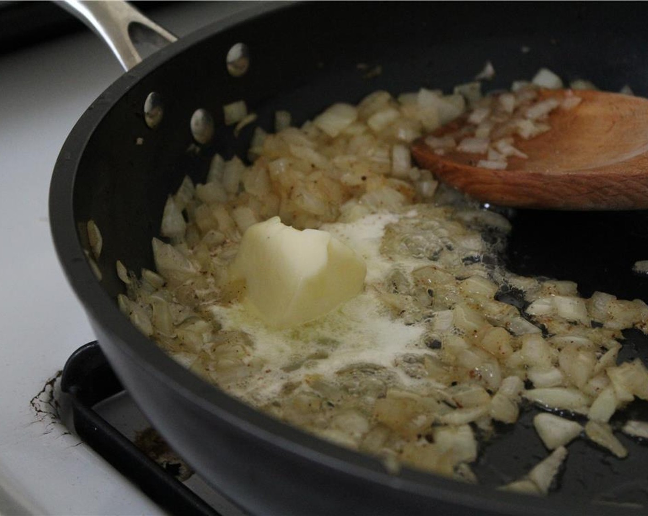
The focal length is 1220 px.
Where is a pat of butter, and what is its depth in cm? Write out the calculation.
Position in the image: (296, 272)
Opposite edges: (233, 262), (363, 283)
Size in pixels = √((363 - 233)² + (283 - 262)²) = 132 px
Physical size ≈ 3.8 cm
Distance = focal length × physical size / size in pixels = 1220 × 3.8 / 132 = 35.1 cm
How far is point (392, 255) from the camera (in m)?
0.380
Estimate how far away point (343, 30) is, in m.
0.432
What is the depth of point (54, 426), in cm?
33.2
